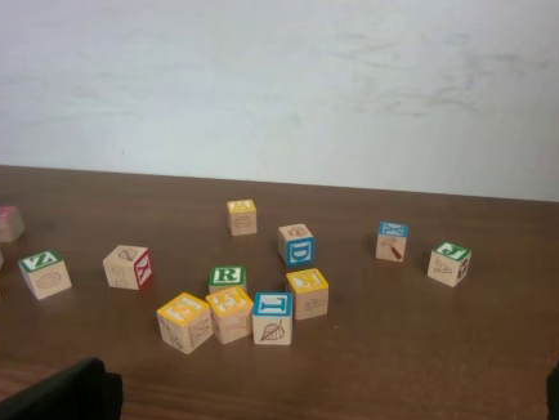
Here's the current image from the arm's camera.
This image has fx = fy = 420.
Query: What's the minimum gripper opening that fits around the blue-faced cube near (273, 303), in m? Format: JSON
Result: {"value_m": 0.030}
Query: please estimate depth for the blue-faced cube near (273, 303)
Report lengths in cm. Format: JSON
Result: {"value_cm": 34.0}
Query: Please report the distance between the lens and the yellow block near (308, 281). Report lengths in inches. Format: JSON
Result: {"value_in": 14.5}
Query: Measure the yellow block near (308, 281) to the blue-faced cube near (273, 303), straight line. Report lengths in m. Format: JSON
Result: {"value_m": 0.043}
